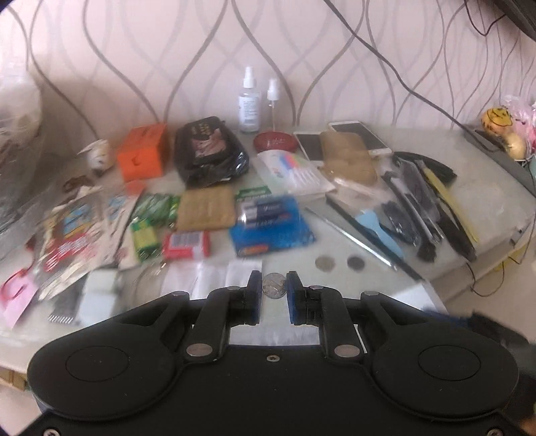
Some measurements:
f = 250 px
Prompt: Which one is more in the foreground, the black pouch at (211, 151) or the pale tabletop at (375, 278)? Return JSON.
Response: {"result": "pale tabletop"}

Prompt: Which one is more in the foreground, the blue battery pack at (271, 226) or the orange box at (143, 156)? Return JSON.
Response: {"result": "blue battery pack"}

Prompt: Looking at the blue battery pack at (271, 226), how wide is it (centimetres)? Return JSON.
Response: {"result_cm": 8.0}

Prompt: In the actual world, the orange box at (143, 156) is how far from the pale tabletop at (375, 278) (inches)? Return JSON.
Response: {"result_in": 13.2}

